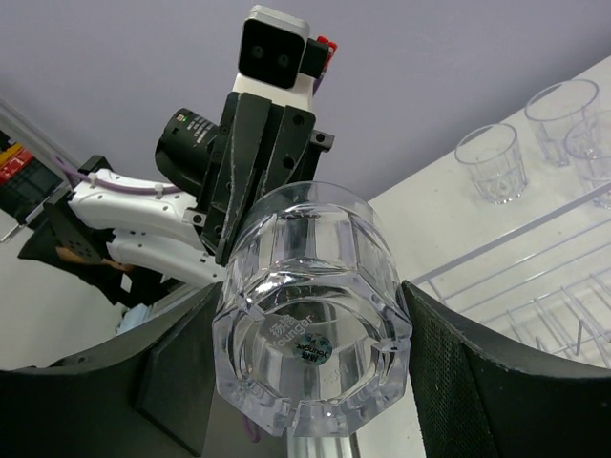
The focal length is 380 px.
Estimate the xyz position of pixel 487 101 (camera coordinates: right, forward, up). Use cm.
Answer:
(32.0, 68.4, 24.5)

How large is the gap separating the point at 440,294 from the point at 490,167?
0.614ft

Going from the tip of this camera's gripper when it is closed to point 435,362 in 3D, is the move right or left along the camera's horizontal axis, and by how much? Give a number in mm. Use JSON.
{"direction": "right", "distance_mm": 36}

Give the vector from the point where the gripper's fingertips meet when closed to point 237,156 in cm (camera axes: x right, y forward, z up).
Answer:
(-4.3, 6.9, 6.4)

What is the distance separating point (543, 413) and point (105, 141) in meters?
0.751

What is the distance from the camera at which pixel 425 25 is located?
23.68 inches

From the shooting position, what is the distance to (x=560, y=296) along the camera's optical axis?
409 mm

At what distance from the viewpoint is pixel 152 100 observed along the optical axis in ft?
2.047

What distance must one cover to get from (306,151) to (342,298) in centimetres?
15.0

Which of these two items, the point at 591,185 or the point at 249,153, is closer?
the point at 249,153

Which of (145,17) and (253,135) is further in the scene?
(145,17)

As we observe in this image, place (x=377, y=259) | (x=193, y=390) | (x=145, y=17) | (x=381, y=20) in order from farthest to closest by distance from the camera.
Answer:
(x=381, y=20)
(x=145, y=17)
(x=377, y=259)
(x=193, y=390)

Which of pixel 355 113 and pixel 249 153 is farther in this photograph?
pixel 355 113

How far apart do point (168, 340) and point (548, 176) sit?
0.582 meters

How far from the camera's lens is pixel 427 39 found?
61.5 cm

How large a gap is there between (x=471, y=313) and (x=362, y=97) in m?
0.412

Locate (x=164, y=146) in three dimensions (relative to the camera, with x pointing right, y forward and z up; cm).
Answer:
(-11.8, 29.7, 7.0)

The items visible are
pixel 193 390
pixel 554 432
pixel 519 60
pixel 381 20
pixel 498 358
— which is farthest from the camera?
pixel 519 60

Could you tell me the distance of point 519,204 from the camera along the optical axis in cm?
52.4

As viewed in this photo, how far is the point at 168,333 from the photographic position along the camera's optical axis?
9.5 cm

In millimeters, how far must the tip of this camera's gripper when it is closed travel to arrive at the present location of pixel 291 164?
104

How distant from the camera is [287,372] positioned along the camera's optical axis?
0.116 meters

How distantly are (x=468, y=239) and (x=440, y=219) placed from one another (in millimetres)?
69

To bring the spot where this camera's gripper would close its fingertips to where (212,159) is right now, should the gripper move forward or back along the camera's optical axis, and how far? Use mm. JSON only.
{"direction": "forward", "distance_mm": 96}

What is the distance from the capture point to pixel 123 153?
0.676m

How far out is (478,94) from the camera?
2.218ft

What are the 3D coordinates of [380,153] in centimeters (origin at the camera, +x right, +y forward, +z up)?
(13.1, 73.3, 15.9)
